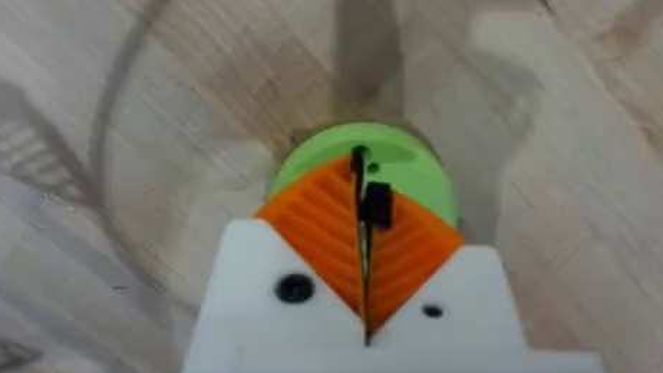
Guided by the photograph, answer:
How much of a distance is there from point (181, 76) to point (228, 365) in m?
0.15

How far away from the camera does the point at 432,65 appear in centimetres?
23.0

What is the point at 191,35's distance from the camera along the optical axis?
0.23 meters

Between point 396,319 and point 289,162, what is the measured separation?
11.8 cm

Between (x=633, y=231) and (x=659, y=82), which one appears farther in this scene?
(x=633, y=231)

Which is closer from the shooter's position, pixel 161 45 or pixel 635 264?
pixel 161 45

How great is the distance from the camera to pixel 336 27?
22.4 cm

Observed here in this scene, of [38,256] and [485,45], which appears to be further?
[38,256]

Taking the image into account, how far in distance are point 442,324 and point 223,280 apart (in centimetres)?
6.0

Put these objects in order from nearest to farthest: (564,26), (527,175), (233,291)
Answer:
(233,291)
(564,26)
(527,175)

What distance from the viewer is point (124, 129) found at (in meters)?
0.24

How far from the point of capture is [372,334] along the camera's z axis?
0.425 feet

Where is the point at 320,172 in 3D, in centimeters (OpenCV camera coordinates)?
(-0.4, -0.5, 18.1)

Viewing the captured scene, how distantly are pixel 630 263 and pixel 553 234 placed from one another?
0.05 meters

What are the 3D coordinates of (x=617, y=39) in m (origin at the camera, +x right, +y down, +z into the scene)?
(0.128, -0.066, 0.225)

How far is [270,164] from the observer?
25.1cm

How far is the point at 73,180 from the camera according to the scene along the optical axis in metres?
0.25

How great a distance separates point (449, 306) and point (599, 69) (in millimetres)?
155

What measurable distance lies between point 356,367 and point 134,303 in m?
0.21

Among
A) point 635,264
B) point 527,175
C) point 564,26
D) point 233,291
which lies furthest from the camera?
point 635,264

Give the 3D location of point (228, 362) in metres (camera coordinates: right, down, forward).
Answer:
(-0.023, 0.040, 0.123)

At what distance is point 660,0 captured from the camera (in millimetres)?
218

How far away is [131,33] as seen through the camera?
0.741 ft
